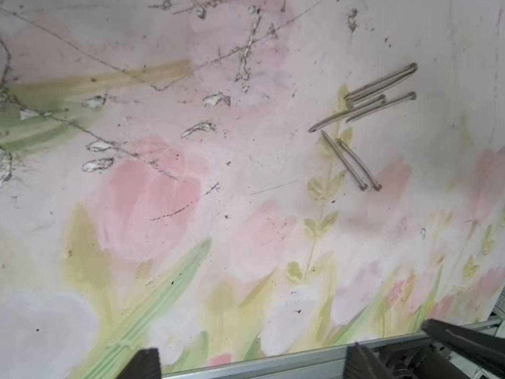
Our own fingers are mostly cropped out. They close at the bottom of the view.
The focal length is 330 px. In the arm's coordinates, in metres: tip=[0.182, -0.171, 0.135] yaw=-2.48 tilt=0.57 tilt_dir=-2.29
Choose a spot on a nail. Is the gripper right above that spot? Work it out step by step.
Nail: at (363, 186)
Where the gripper would land: (143, 208)
Offset right in the picture ≈ 0.186 m
Offset up in the picture ≈ -0.026 m (measured parallel to the ground, though from here the point appears above the landing spot)
Picture right, in the arm's axes = (cos(yaw), sin(yaw)) = (cos(-2.48), sin(-2.48)) = (-0.789, -0.614)
Picture up, in the arm's axes = (-sin(yaw), cos(yaw)) = (0.614, -0.789)
Move = offset right × picture right + offset up × picture up = 0.186 × (-0.789, -0.614) + (-0.026) × (0.614, -0.789) = (-0.163, -0.094) m
Goal = tip + move = (0.182, -0.171) + (-0.163, -0.094) = (0.019, -0.265) m
Distance to move = √((-0.163)² + (-0.094)²) = 0.188 m
Lined up (within 0.02 m)? 0.188 ≥ 0.02, so no
